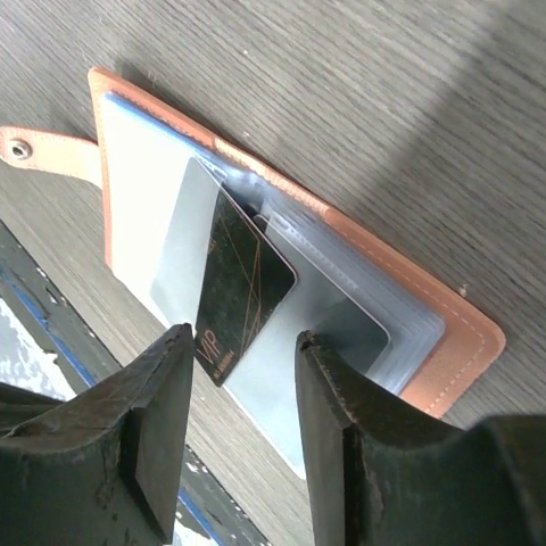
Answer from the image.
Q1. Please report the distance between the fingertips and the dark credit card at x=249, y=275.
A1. That's about 21 millimeters.

